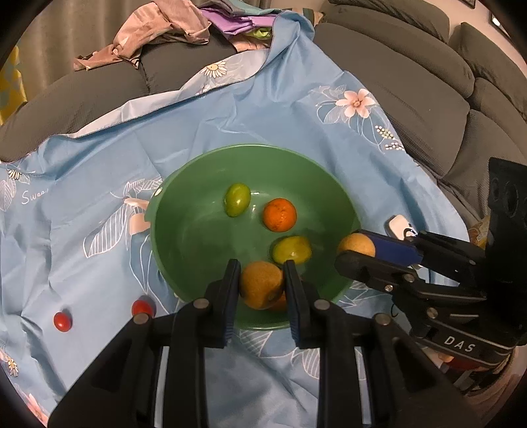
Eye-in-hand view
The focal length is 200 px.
### Which of the blue floral cloth at (302, 90) and the green fruit at (236, 200) is the camera farther from?
the blue floral cloth

### Based on this photo, what's the distance between the blue floral cloth at (302, 90) and the orange fruit at (279, 217)? Roughly is fine.
about 18 in

